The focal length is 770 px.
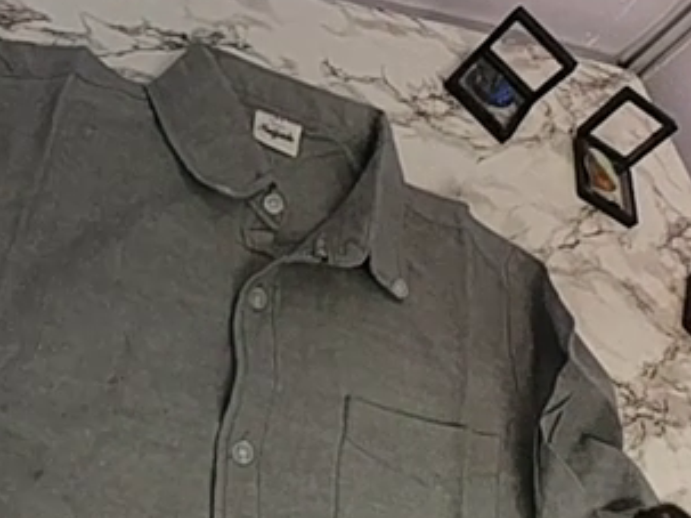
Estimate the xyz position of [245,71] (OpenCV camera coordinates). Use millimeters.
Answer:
(-64, -119, 479)

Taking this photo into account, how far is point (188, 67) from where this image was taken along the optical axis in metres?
0.447

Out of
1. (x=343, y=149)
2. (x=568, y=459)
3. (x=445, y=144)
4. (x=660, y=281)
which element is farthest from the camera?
(x=660, y=281)

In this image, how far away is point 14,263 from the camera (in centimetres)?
35.0

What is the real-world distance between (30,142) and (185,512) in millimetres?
206

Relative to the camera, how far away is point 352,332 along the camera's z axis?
0.439 meters

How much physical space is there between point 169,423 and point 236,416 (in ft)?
0.115

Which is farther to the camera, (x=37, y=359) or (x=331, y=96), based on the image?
(x=331, y=96)

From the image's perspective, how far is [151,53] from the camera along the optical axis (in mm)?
463

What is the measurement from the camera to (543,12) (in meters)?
0.743

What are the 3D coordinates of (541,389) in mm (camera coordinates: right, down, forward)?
(128, 86, 491)

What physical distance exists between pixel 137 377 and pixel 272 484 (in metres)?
0.084

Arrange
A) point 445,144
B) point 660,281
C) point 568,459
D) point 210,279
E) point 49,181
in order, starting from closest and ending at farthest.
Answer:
point 49,181 → point 210,279 → point 568,459 → point 445,144 → point 660,281

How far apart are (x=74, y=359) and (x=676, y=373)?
0.479 meters

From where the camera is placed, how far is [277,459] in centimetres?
37.6

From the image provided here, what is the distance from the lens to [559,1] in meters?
0.731

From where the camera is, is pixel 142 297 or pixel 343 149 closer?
pixel 142 297

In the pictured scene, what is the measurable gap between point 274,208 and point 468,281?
143 millimetres

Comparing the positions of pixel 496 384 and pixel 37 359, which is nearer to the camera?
pixel 37 359

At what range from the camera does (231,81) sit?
472 millimetres

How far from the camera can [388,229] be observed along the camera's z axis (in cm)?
48.3

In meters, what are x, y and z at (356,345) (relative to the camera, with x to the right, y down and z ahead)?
(0.007, 0.049, 0.437)

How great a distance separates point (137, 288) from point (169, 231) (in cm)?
4.1
